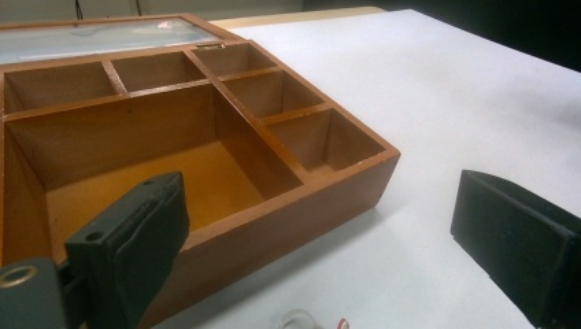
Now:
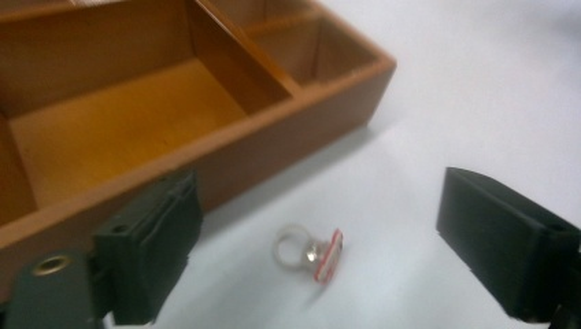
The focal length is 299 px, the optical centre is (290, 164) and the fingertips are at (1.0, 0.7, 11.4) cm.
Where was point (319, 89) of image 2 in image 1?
[328, 176]
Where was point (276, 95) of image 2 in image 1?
[287, 180]
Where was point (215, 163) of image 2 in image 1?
[226, 245]
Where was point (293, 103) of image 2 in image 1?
[303, 189]
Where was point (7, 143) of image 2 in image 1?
[41, 213]
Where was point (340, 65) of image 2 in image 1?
[348, 152]
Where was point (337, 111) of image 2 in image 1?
[345, 196]
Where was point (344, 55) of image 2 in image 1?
[352, 143]
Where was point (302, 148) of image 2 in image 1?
[311, 230]
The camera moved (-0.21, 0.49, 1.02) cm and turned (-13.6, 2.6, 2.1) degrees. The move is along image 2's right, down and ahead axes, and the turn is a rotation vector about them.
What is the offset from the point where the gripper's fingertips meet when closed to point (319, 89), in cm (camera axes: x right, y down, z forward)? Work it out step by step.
Same point in image 1: (328, 176)
Lens distortion: small
With the camera's turn undone = (328, 176) rotated by (13.6, -2.6, -2.1) degrees = (314, 103)
Parallax in y = 103 - 89 = 14 px
Pixels from centre = 103 - 164 = -61 px
Depth = (focal length * move down - pixels from centre * move ahead) / parallax = (299 * 0.49 - (-61) * 1.02) / 14 = (146.51 - (-62.22)) / 14 = 208.73 / 14 = 14.9 cm
Right of the camera = (x - centre x) * depth / focal length = (319 - 290) * 14.9 / 299 = 1.4 cm
Down from the camera = (y - centre y) * depth / focal length = (89 - 164) * 14.9 / 299 = -3.7 cm
From the fingertips = (right, down, depth) - fingertips = (1.4, -3.7, 14.9) - (1.0, 0.7, 11.4) = (0.4, -4.4, 3.5) cm
Between the fingers? no
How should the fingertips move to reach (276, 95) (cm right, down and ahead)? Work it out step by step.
Same point in image 1: (287, 180)
Lens distortion: small
With the camera's turn undone = (287, 180) rotated by (13.6, -2.6, -2.1) degrees = (272, 109)
Parallax in y = 109 - 95 = 14 px
Pixels from centre = 109 - 164 = -55 px
Depth = (focal length * move down - pixels from centre * move ahead) / parallax = (299 * 0.49 - (-55) * 1.02) / 14 = (146.51 - (-56.1)) / 14 = 202.61 / 14 = 14.5 cm
Right of the camera = (x - centre x) * depth / focal length = (276 - 290) * 14.5 / 299 = -0.7 cm
Down from the camera = (y - centre y) * depth / focal length = (95 - 164) * 14.5 / 299 = -3.3 cm
From the fingertips = (right, down, depth) - fingertips = (-0.7, -3.3, 14.5) - (1.0, 0.7, 11.4) = (-1.7, -4.0, 3.1) cm
Between the fingers? no
